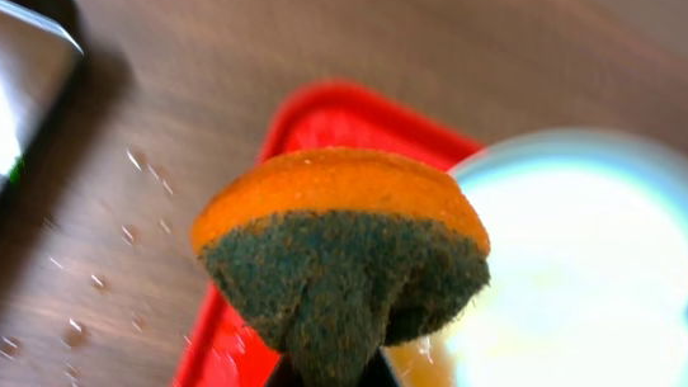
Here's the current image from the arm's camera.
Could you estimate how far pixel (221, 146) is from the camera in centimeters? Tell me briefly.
The image puts pixel (221, 146) at a depth of 25.5 cm.
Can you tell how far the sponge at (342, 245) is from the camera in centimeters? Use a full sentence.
The sponge at (342, 245) has a depth from the camera of 7.0 cm.
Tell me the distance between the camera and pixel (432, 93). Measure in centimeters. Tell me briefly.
The range from the camera to pixel (432, 93) is 31.4 cm.
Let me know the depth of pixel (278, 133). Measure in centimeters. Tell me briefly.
The z-distance from the camera to pixel (278, 133) is 26.7 cm.
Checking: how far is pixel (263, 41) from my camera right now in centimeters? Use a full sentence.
The estimated depth of pixel (263, 41) from the camera is 27.6 cm.
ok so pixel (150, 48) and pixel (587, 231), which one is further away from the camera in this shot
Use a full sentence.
Comparing pixel (150, 48) with pixel (587, 231), the object at greater depth is pixel (150, 48).
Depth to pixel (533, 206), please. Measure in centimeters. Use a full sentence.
The distance from the camera to pixel (533, 206) comes out to 17.8 cm.
